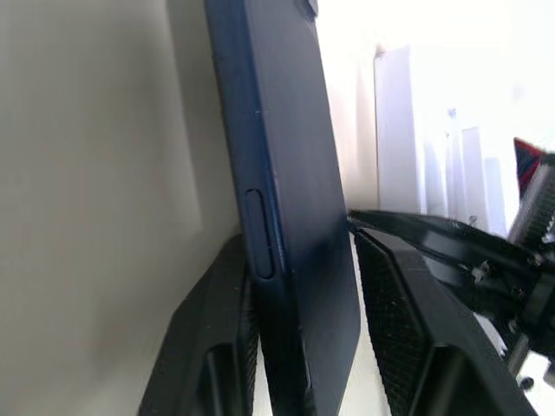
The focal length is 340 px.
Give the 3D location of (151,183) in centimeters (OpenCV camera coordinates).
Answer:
(-3.1, -0.6, 8.4)

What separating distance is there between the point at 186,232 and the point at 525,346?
138mm

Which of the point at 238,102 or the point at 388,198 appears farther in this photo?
the point at 388,198

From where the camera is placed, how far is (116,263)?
7.7cm

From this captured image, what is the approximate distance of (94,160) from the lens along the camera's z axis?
7.5 centimetres

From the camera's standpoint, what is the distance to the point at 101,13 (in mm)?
79

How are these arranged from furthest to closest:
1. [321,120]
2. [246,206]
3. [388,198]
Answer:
[388,198] → [321,120] → [246,206]

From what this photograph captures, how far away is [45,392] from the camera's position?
67 mm

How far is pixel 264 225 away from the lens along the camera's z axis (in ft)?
0.221

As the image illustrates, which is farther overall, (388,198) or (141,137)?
(388,198)

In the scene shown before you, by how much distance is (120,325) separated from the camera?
7.7 centimetres

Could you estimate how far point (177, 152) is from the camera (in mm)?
90

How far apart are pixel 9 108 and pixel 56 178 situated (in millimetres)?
16

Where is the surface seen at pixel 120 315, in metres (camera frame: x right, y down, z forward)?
(-0.036, 0.024, 0.077)

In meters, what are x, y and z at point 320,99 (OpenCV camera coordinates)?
(0.014, -0.035, 0.109)

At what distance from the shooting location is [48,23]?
71 millimetres

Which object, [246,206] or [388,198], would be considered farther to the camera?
[388,198]

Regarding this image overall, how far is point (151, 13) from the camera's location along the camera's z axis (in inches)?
3.47

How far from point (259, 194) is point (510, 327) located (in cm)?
12.9

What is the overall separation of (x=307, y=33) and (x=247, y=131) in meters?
0.057

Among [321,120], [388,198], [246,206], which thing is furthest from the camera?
[388,198]
